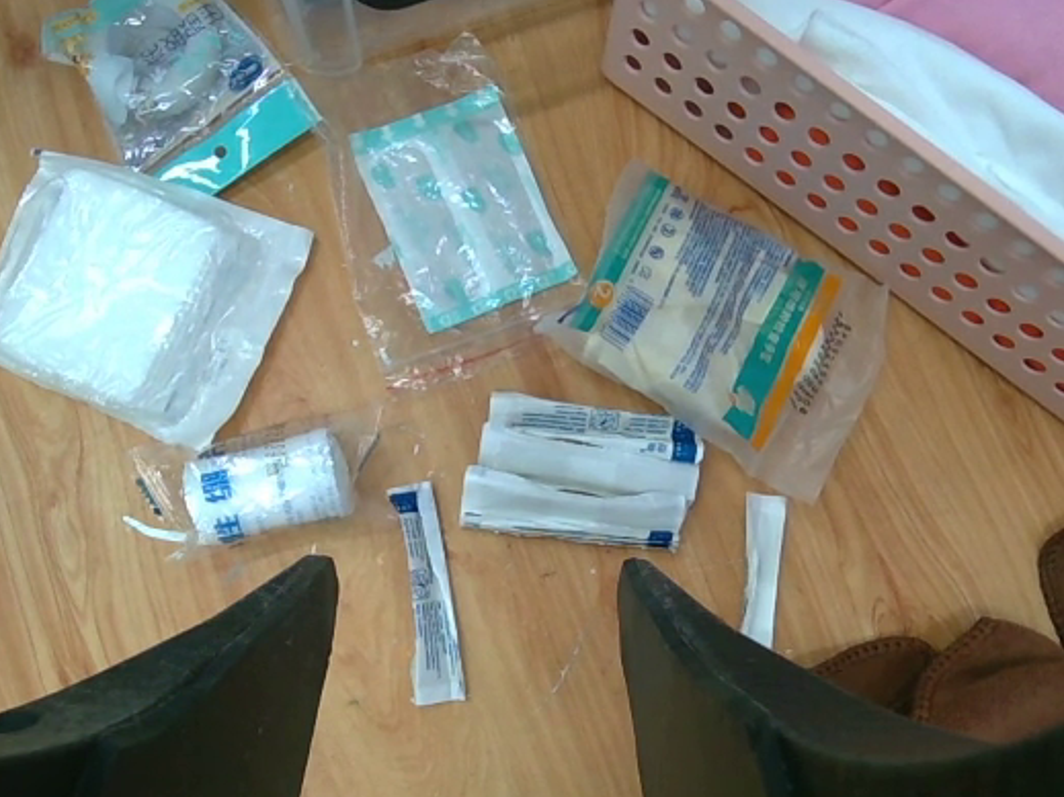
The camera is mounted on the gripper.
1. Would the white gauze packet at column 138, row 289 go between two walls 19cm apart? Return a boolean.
True
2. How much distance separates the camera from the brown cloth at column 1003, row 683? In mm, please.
282mm
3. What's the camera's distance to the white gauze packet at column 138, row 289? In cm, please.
29.7cm
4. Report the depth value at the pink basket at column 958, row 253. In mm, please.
276mm
